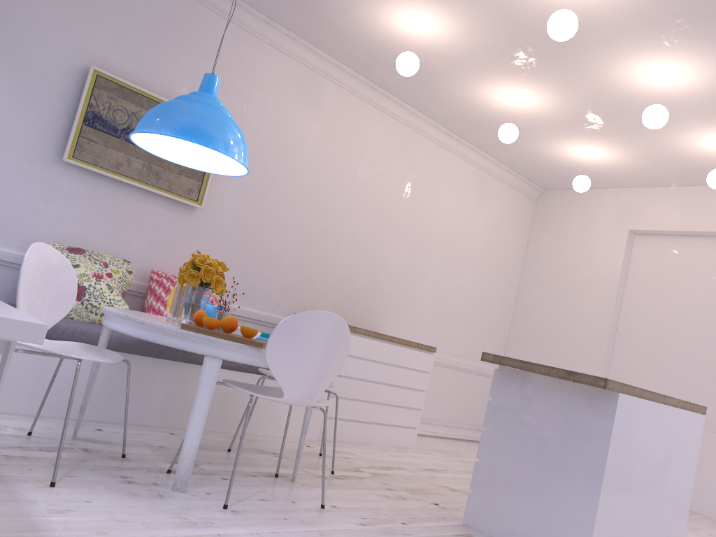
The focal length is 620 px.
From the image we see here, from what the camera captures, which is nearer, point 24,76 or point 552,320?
point 24,76

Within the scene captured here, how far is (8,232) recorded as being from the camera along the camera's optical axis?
12.1 feet

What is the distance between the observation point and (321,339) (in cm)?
262

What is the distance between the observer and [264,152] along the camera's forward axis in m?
4.79

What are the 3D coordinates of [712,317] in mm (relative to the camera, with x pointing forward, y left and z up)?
(5669, -3244, -451)

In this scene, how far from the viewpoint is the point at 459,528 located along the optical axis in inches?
116

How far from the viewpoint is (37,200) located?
148 inches

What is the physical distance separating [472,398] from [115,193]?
4.30 metres

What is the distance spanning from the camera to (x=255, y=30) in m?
4.64

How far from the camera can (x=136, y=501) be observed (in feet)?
7.40

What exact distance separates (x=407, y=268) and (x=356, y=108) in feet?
5.14

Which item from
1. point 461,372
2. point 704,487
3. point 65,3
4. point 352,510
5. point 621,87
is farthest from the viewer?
point 461,372

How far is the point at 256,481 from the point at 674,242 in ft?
16.2

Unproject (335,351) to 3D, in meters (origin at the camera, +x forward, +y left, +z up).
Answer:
(2.70, 0.10, -0.36)

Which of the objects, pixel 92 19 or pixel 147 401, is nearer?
pixel 147 401

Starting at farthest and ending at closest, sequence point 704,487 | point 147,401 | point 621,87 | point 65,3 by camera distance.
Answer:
1. point 704,487
2. point 621,87
3. point 65,3
4. point 147,401

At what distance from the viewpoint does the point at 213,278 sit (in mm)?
2722

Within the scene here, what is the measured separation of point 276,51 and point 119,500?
11.8ft

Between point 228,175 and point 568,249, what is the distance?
466 cm

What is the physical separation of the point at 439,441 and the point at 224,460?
10.8ft

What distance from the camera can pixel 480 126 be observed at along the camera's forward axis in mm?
5766

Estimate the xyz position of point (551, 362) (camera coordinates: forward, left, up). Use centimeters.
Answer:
(658, -205, -100)
